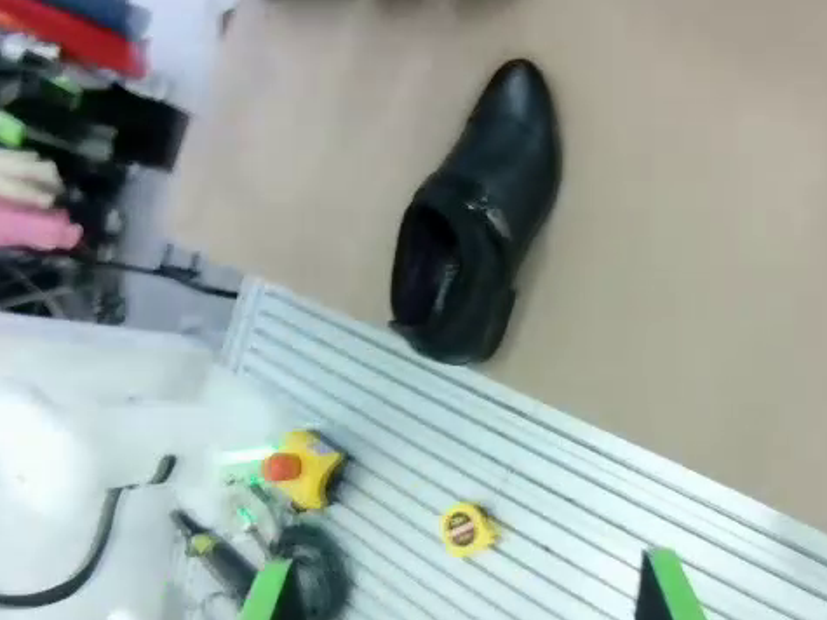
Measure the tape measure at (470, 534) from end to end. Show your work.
Real size ≈ 6.2 cm
Opposite edges: (455, 503), (480, 553)
Apparent size = sqrt((480 - 455)^2 + (553 - 503)^2) = 56 px
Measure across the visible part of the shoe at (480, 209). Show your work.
Real size ≈ 10.2 cm
Opposite edges: (419, 186), (538, 231)
Apparent size = sqrt((538 - 419)^2 + (231 - 186)^2) = 127 px
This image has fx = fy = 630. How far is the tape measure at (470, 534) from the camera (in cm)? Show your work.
Distance = focal length * real size / apparent size = 630 * 6.2 / 56 = 69.8 cm
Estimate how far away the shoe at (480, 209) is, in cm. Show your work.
Distance = focal length * real size / apparent size = 630 * 10.2 / 127 = 50.6 cm
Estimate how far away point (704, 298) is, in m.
0.445
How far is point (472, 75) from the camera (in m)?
0.559
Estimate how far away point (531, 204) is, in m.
0.487
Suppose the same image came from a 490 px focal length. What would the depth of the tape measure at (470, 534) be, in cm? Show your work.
Distance = focal length * real size / apparent size = 490 * 6.2 / 56 = 54.2 cm
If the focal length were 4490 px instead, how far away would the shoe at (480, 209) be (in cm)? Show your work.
Distance = focal length * real size / apparent size = 4490 * 10.2 / 127 = 360.6 cm
